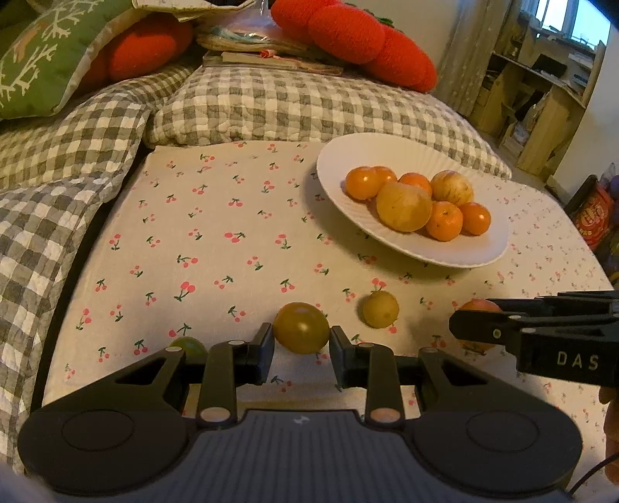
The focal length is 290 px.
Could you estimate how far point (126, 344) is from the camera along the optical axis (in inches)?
6.62

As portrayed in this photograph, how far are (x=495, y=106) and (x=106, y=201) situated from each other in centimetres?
256.6

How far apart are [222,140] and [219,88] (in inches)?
2.88

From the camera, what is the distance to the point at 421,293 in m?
0.231

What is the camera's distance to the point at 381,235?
21.2cm

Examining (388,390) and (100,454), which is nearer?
(100,454)

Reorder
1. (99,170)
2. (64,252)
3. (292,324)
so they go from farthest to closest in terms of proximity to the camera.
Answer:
(99,170) → (64,252) → (292,324)

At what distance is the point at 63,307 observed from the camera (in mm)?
173

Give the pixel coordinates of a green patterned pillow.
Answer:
[46, 58]

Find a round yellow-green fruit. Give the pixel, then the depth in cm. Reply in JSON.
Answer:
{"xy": [301, 327], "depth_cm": 14.3}

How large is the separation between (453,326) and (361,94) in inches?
14.02

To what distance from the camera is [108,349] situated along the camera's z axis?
0.163 metres

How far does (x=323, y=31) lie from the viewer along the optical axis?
351 millimetres

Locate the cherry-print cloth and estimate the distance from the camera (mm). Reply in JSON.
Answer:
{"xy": [217, 240], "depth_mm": 239}

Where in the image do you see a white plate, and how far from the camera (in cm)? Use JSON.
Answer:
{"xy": [464, 252], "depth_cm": 22.8}

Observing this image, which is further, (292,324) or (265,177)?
(265,177)

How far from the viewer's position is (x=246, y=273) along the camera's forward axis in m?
0.221

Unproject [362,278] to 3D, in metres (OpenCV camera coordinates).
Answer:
(0.051, 0.011, 0.233)

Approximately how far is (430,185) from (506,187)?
0.278 meters

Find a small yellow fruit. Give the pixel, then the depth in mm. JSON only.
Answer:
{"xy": [381, 309], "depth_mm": 193}

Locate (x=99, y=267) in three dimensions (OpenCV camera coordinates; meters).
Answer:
(-0.171, 0.002, 0.202)

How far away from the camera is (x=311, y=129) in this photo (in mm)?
349
